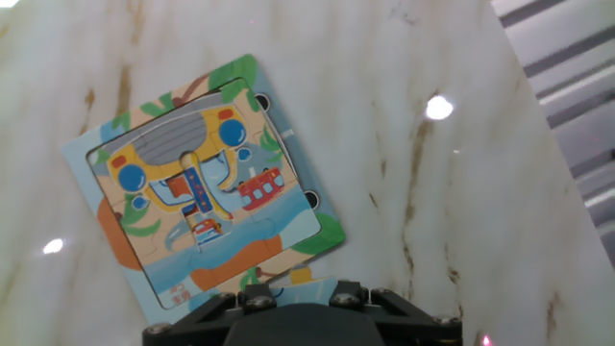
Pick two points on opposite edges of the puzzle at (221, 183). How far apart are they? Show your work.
Physical span ~ 14.5 cm
Endpoints: (109, 240), (299, 145)
Apparent span = sqrt((299 - 109)**2 + (240 - 145)**2) = 212 px
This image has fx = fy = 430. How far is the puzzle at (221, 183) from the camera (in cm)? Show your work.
Distance from the camera = focal length * physical span / apparent span = 430 * 14.5 / 212 = 29.4 cm
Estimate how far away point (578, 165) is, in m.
0.316
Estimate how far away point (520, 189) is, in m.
0.312
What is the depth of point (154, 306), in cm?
29.8
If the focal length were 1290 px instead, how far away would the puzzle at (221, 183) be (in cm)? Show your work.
Distance from the camera = focal length * physical span / apparent span = 1290 * 14.5 / 212 = 88.2 cm
